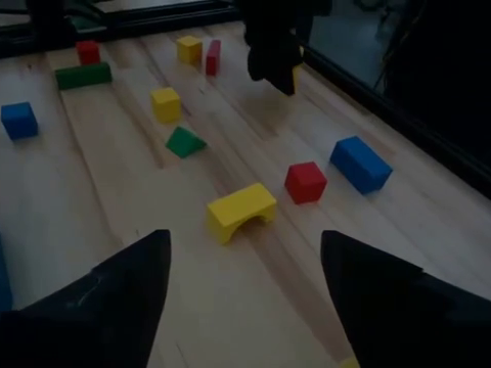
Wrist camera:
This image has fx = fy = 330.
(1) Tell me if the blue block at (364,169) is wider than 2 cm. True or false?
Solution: True.
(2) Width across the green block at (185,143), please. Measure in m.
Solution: 0.034
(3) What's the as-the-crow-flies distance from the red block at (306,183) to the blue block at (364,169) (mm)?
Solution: 75
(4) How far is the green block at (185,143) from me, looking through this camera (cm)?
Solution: 39.1
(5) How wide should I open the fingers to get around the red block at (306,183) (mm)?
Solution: 42
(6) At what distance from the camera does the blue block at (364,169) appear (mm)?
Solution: 357
